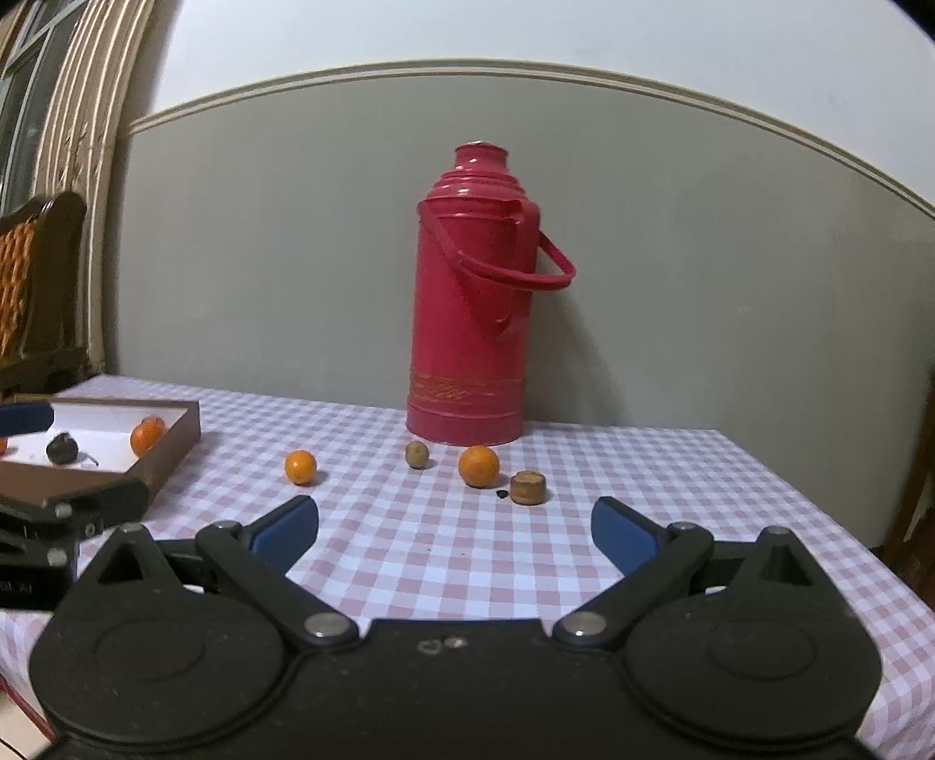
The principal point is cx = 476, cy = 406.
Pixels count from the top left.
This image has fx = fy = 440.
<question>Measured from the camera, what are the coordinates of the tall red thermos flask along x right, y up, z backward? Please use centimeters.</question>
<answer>(2.4, 17.5, -46.0)</answer>
